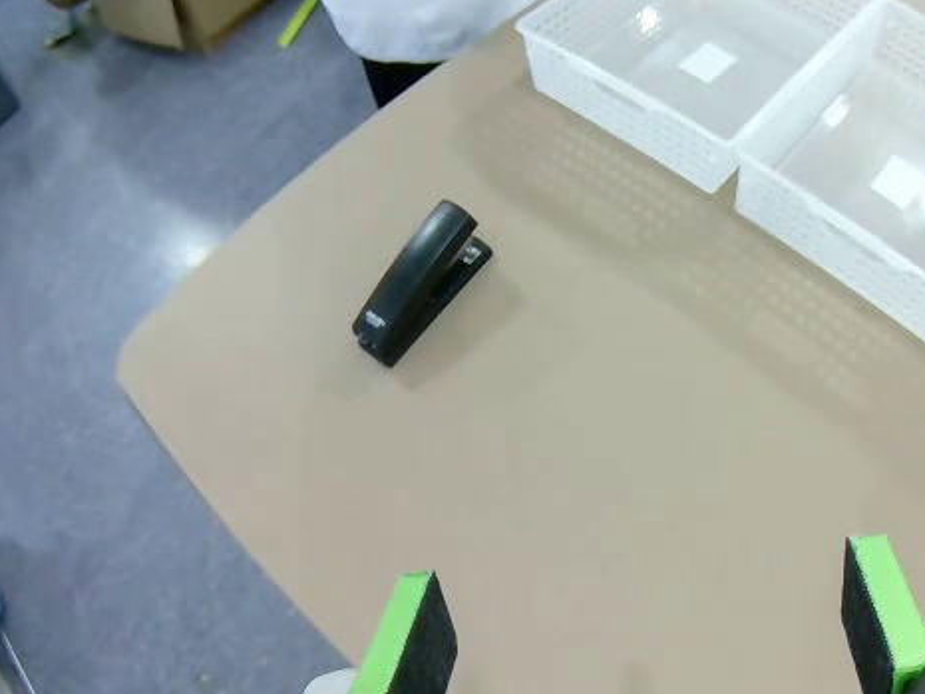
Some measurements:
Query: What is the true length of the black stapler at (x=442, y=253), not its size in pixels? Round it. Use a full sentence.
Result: Judging from the image, the black stapler at (x=442, y=253) is about 0.12 m long.
